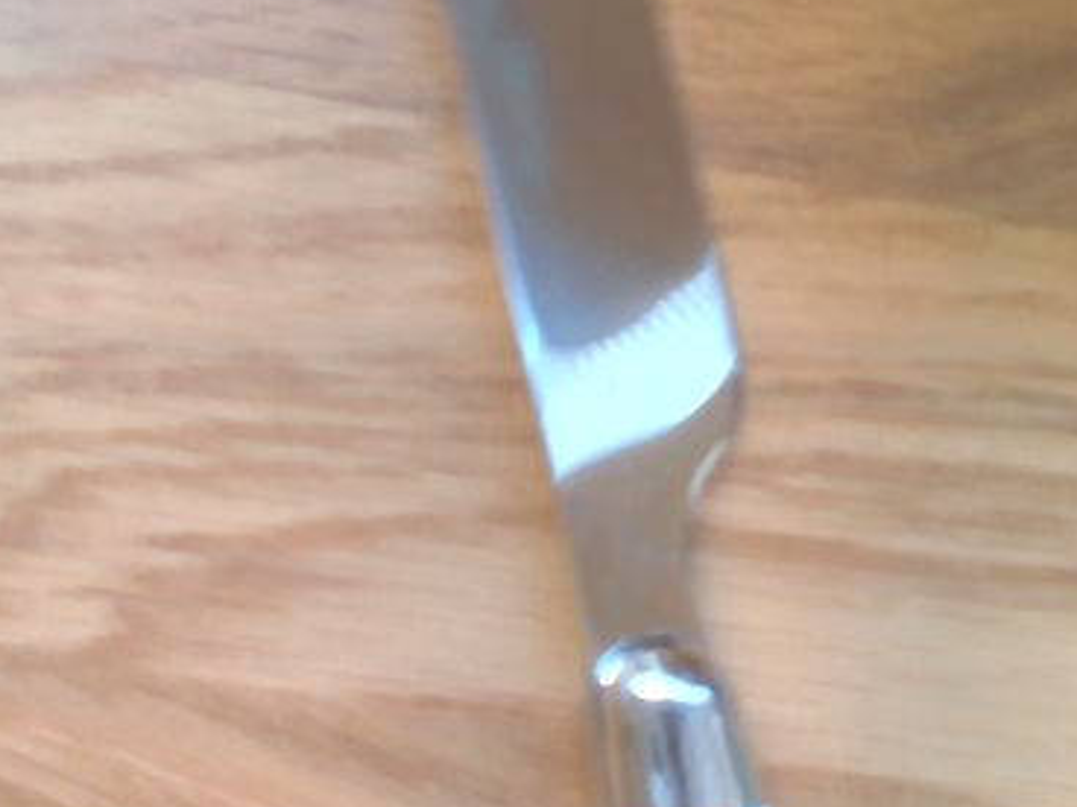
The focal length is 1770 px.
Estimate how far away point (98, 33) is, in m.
0.157
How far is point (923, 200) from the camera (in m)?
0.160
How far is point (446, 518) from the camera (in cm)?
15.7
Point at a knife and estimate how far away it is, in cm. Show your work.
Pixel: (589, 173)
Opposite edges: (543, 433), (739, 396)
Size in pixels = √((739 − 543)² + (433 − 396)²) = 199 px
Real size ≈ 1.8 cm
Distance from the camera = focal length × real size / size in pixels = 1770 × 1.8 / 199 = 16.0 cm
